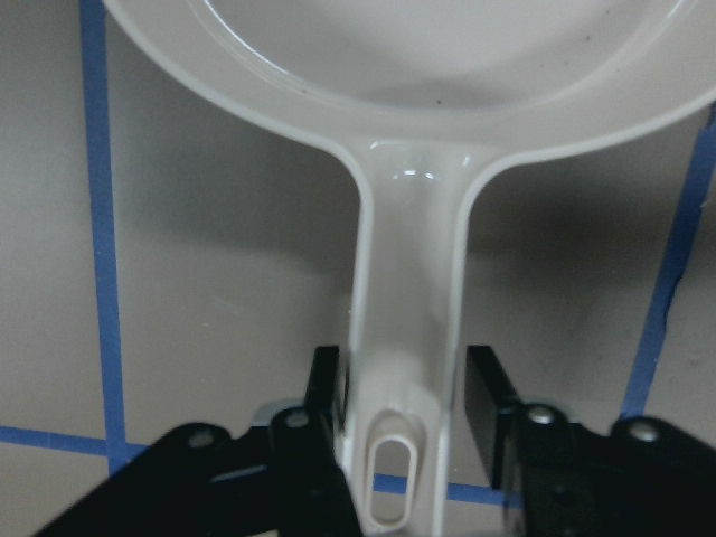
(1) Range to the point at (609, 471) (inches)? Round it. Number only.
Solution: 4
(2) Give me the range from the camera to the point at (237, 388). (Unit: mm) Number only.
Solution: 237
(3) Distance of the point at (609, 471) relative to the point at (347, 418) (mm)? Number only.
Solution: 80
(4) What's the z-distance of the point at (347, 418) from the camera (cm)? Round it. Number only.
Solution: 16
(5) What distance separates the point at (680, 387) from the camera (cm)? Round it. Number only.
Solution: 23
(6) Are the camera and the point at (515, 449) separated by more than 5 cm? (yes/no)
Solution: Yes.
